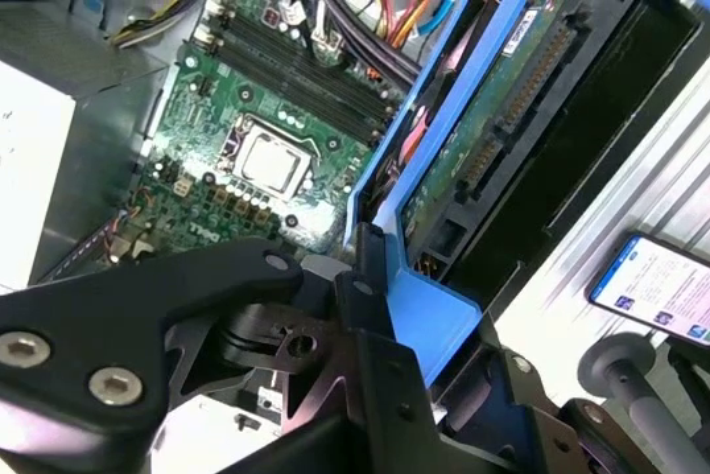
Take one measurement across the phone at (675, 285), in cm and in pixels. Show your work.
Physical size ~ 7.9 cm
Endpoints: (657, 329), (689, 254)
Size in the image = sqrt((689 - 657)**2 + (329 - 254)**2) = 82 px
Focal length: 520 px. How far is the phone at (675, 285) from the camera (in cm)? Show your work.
Distance = focal length * physical size / size in the image = 520 * 7.9 / 82 = 50.1 cm
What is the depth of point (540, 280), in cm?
50.2
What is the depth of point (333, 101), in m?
0.39
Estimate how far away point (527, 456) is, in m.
0.09
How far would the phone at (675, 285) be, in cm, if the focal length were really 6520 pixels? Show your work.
Distance = focal length * physical size / size in the image = 6520 * 7.9 / 82 = 628.1 cm
